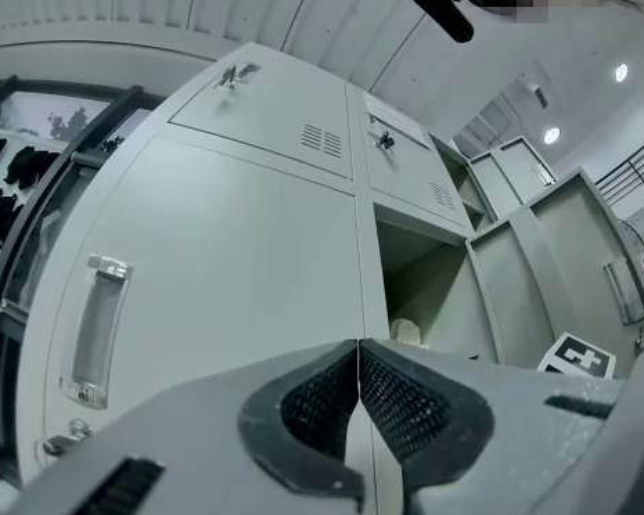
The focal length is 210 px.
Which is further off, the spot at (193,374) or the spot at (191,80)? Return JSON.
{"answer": "spot at (191,80)"}
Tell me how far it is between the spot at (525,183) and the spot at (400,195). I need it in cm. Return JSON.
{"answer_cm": 60.6}
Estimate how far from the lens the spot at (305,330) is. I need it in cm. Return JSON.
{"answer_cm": 17.9}
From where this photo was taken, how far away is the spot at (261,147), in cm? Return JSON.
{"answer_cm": 25.0}
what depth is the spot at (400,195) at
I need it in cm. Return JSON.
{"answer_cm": 33.1}
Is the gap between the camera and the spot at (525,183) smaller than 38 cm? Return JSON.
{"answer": false}
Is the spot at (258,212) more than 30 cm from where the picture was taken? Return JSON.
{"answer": false}
